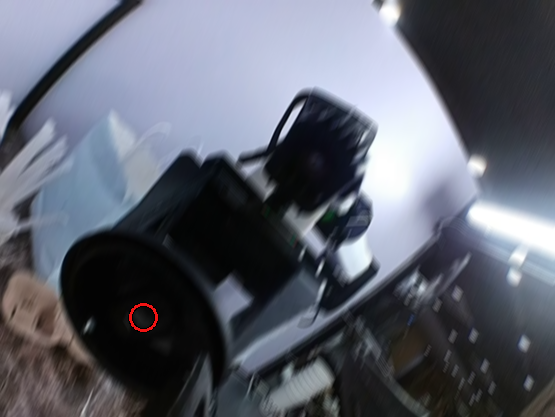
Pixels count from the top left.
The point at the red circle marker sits twelve centimetres from the camera.
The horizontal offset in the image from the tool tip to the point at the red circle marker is six centimetres to the left.
